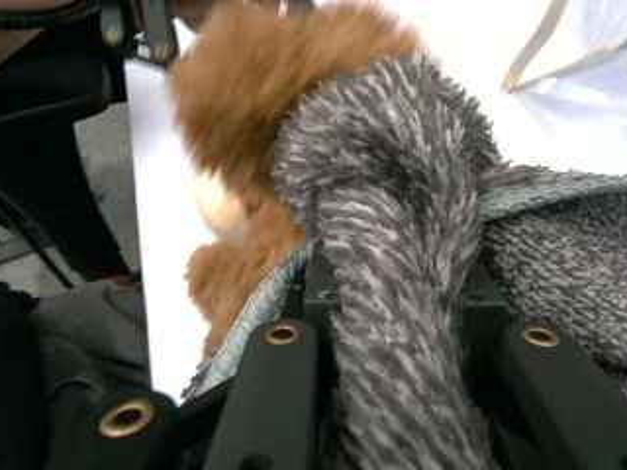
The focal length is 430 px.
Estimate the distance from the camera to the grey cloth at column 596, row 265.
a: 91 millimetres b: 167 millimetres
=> a
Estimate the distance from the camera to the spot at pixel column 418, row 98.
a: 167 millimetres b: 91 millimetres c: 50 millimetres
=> b
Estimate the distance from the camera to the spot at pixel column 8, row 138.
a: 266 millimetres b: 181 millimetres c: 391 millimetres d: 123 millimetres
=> c
